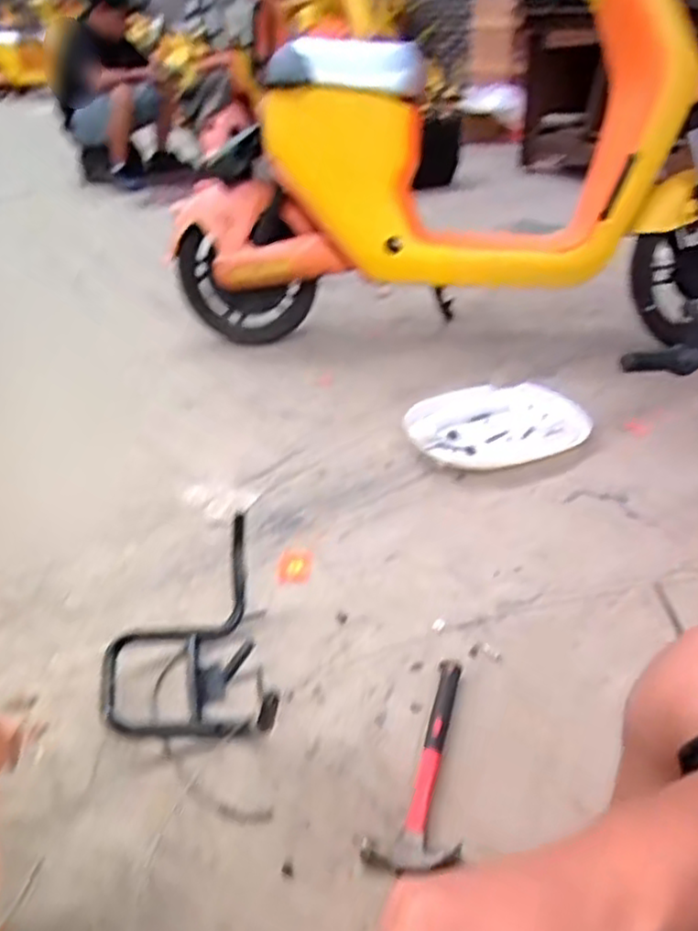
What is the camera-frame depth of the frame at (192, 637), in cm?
91.1
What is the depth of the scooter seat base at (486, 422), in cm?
141.2
